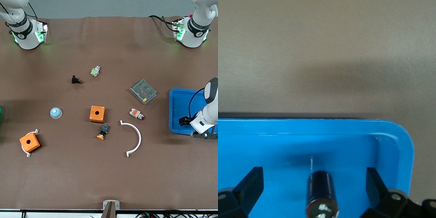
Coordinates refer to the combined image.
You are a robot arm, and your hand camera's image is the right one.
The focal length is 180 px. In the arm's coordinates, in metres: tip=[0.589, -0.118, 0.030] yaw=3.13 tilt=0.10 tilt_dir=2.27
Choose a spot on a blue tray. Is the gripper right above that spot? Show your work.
Blue tray: at (233, 150)
Going straight down, the gripper lands at: (314, 162)
Offset right in the image ≈ -0.085 m
Offset up in the image ≈ 0.019 m
Image right, in the arm's axes = (cos(yaw), sin(yaw)) = (cos(3.13), sin(3.13)) = (-1.000, 0.012)
Image up, in the arm's axes = (-sin(yaw), cos(yaw)) = (-0.012, -1.000)
Move = offset right · image right + offset up · image up = -0.085 · (-1.000, 0.012) + 0.019 · (-0.012, -1.000) = (0.085, -0.020) m
Goal = tip + move = (0.589, -0.118) + (0.085, -0.020) = (0.674, -0.138) m
Distance to move = √(0.085² + (-0.020)²) = 0.087 m
Lined up (within 0.02 m)? 0.087 ≥ 0.02, so no
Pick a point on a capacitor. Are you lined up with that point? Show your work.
Capacitor: at (322, 193)
Going straight down, the gripper lands at: (314, 162)
Offset right in the image ≈ 0.006 m
Offset up in the image ≈ -0.010 m
Image right, in the arm's axes = (cos(yaw), sin(yaw)) = (cos(3.13), sin(3.13)) = (-1.000, 0.012)
Image up, in the arm's axes = (-sin(yaw), cos(yaw)) = (-0.012, -1.000)
Move = offset right · image right + offset up · image up = 0.006 · (-1.000, 0.012) + (-0.010) · (-0.012, -1.000) = (-0.006, 0.010) m
Goal = tip + move = (0.589, -0.118) + (-0.006, 0.010) = (0.583, -0.108) m
Distance to move = √((-0.006)² + 0.010²) = 0.012 m
Lined up (within 0.02 m)? 0.012 < 0.02, so yes
